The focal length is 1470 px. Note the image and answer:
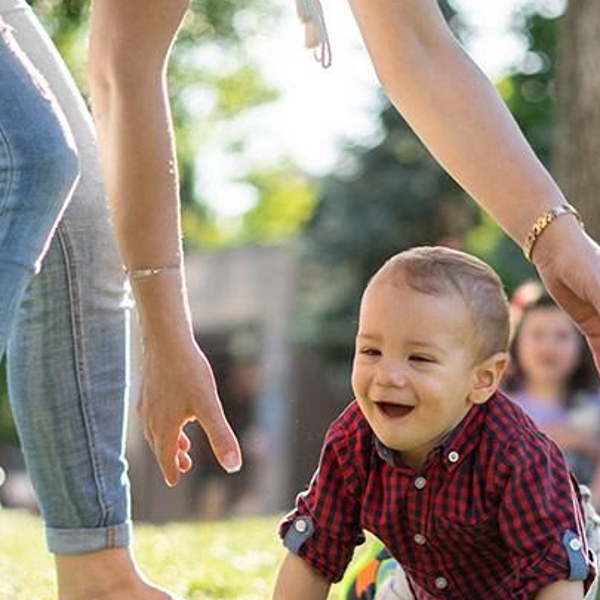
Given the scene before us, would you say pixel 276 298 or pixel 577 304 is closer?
pixel 577 304

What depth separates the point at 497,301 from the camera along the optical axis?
281cm

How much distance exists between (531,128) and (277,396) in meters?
8.13

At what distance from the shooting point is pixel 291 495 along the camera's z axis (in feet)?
78.3

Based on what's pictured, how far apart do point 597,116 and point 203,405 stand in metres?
6.29

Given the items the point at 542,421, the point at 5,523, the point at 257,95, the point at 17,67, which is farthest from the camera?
the point at 257,95

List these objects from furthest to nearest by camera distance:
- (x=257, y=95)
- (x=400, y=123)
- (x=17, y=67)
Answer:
(x=257, y=95) → (x=400, y=123) → (x=17, y=67)

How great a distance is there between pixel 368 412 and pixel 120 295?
1.90 feet

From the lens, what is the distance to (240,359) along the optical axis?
28.8 metres

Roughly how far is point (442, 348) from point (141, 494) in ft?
82.5

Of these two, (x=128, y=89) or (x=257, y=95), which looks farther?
(x=257, y=95)

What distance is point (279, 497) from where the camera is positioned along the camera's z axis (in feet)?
86.7

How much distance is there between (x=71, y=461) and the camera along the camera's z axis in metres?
2.88

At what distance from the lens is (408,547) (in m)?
2.85

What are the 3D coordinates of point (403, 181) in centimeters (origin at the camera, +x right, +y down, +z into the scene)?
(144, -164, 2045)

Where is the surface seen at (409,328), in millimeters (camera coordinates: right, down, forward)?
(203, 52, 2721)

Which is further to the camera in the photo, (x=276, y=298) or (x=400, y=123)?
(x=276, y=298)

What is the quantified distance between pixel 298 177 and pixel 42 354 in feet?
105

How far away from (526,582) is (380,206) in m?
18.0

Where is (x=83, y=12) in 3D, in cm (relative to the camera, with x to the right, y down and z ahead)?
(-260, -345, 1799)

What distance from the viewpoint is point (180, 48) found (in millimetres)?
23322

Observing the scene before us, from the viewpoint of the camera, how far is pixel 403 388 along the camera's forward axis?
271 cm

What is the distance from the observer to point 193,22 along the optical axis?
75.0 ft
